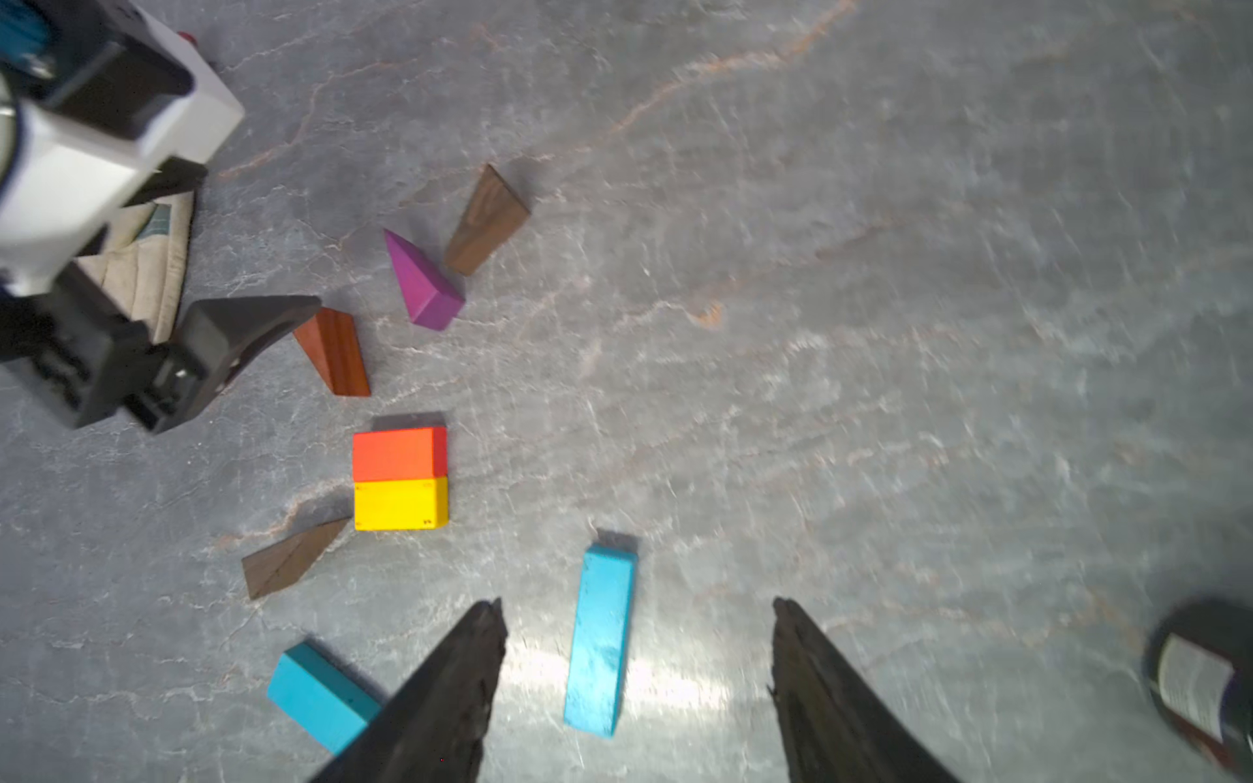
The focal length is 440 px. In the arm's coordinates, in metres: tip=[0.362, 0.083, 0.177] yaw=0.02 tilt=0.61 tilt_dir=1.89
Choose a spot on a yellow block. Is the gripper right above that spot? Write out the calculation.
Yellow block: at (400, 507)
Spot straight below the gripper: (685, 513)
Gap right in the picture: about -0.179 m
Gap up in the picture: about -0.001 m
Picture right, in the arm's axes = (cos(yaw), sin(yaw)) = (cos(0.02), sin(0.02)) = (1.000, 0.020)
Picture up, in the arm's axes = (-sin(yaw), cos(yaw)) = (-0.020, 1.000)
Move = gap right * picture right + gap up * picture up = -0.179 * (1.000, 0.020) + (-0.001) * (-0.020, 1.000) = (-0.179, -0.005) m
Goal = tip + move = (0.362, 0.083) + (-0.179, -0.005) = (0.183, 0.078) m
Distance to move = sqrt((-0.179)^2 + (-0.005)^2) = 0.179 m
Lined up (within 0.02 m)? 0.179 >= 0.02, so no
